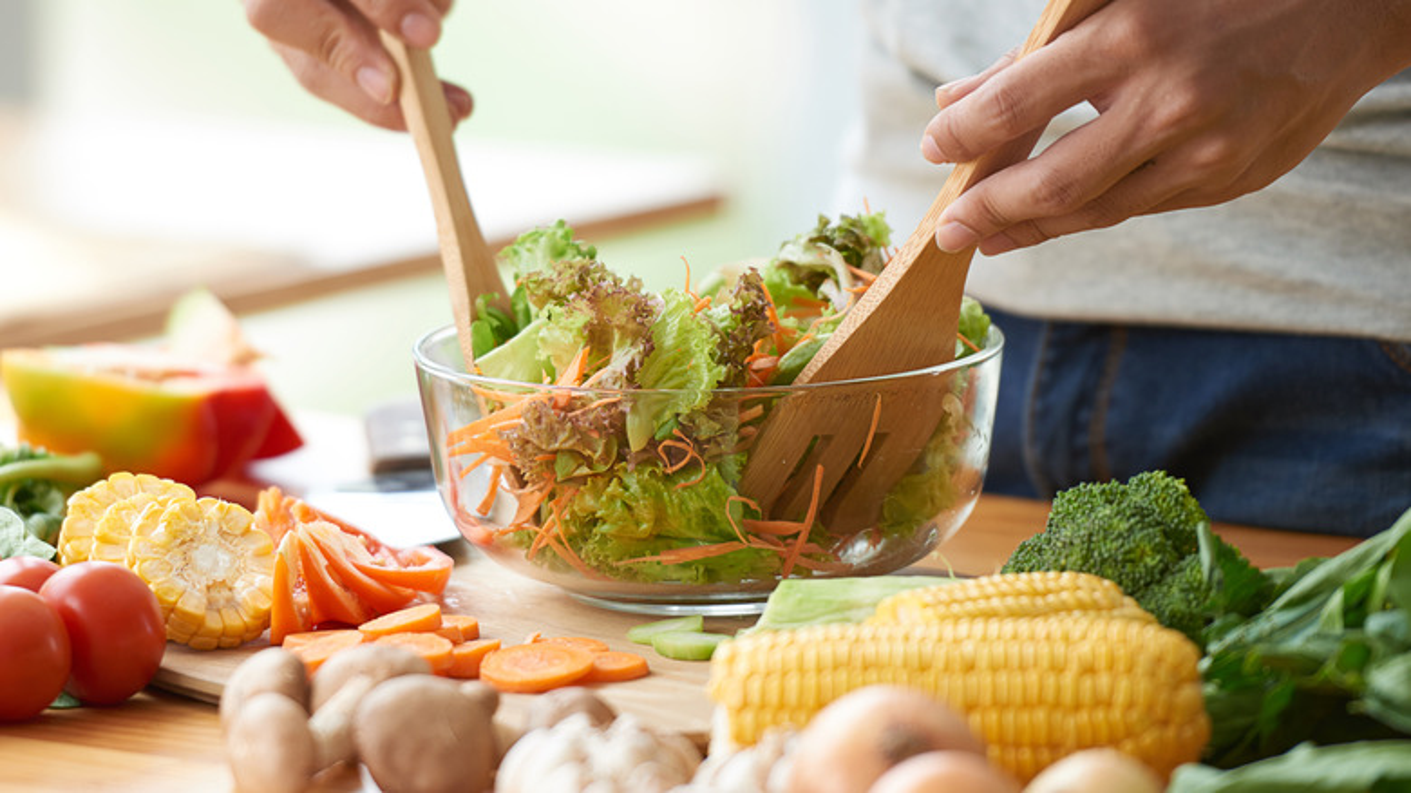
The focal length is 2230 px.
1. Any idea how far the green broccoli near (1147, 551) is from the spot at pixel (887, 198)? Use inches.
Roughly 18.1 inches.
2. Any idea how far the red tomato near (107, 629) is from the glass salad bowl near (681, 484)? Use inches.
Roughly 8.8 inches.
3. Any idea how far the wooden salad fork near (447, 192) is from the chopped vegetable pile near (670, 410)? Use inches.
Roughly 8.3 inches.
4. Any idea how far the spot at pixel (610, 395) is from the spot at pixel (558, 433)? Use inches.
Roughly 1.0 inches.
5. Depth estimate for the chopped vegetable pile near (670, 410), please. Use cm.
Roughly 87.0 centimeters.
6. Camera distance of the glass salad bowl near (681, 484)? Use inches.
Roughly 34.5 inches.
